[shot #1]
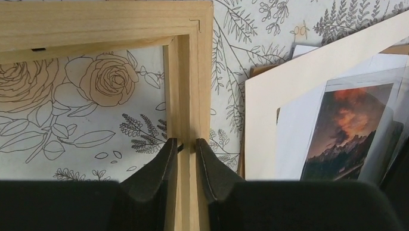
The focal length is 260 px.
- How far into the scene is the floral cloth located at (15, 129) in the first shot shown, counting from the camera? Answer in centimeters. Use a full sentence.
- The scene depth at the floral cloth located at (15, 129) in the first shot shown is 10.2 centimetres.
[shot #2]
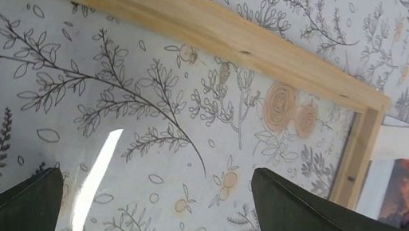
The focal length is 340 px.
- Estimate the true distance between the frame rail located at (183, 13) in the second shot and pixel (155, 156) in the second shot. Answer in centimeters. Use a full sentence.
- Pixel (155, 156) in the second shot lies at a distance from the frame rail located at (183, 13) in the second shot of about 7.5 centimetres.
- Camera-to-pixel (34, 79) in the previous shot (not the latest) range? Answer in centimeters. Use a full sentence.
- Pixel (34, 79) in the previous shot (not the latest) sits 10.0 centimetres from the camera.
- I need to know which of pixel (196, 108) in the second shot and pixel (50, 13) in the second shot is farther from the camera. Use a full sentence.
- Between pixel (196, 108) in the second shot and pixel (50, 13) in the second shot, the object deeper in the scene is pixel (196, 108) in the second shot.
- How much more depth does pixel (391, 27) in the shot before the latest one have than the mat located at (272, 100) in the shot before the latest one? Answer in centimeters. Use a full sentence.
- With the mat located at (272, 100) in the shot before the latest one set to zero depth, pixel (391, 27) in the shot before the latest one sits at 10.4 centimetres.
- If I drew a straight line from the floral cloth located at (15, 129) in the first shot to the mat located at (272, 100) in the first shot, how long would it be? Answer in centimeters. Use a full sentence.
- The floral cloth located at (15, 129) in the first shot and the mat located at (272, 100) in the first shot sit about 16.5 centimetres from each other.
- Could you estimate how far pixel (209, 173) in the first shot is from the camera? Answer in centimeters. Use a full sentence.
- The z-distance from the camera to pixel (209, 173) in the first shot is 9.2 centimetres.
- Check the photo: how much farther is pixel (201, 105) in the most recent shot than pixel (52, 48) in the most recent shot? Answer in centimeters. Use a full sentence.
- The depth gap between pixel (52, 48) in the most recent shot and the farther pixel (201, 105) in the most recent shot is 6.4 centimetres.
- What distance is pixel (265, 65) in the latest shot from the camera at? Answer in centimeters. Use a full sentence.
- Relative to the camera, pixel (265, 65) in the latest shot sits at a depth of 21.2 centimetres.
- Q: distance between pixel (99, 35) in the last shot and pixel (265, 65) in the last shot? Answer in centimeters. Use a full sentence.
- Pixel (99, 35) in the last shot and pixel (265, 65) in the last shot sit about 10.4 centimetres from each other.
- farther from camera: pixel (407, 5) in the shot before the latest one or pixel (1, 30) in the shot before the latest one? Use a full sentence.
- Seen from the camera, of pixel (407, 5) in the shot before the latest one and pixel (1, 30) in the shot before the latest one the further one is pixel (407, 5) in the shot before the latest one.
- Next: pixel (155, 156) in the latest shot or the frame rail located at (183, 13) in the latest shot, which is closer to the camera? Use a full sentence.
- Weighing pixel (155, 156) in the latest shot against the frame rail located at (183, 13) in the latest shot for camera distance, the nearer is the frame rail located at (183, 13) in the latest shot.
